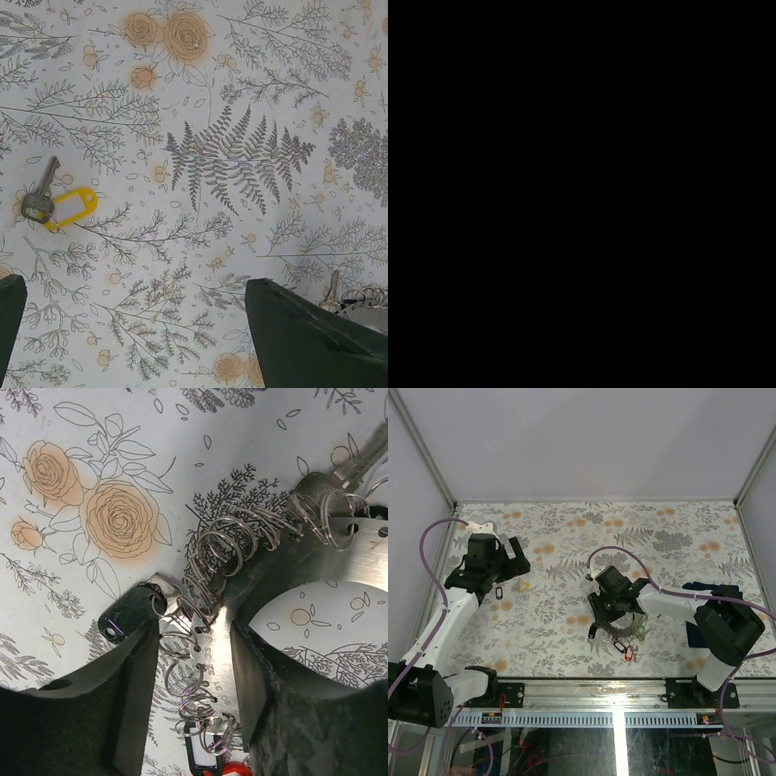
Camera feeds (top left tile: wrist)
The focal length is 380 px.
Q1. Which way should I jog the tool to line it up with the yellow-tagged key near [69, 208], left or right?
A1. Left.

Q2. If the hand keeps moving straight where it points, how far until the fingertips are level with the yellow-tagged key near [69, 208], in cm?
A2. 12.8 centimetres.

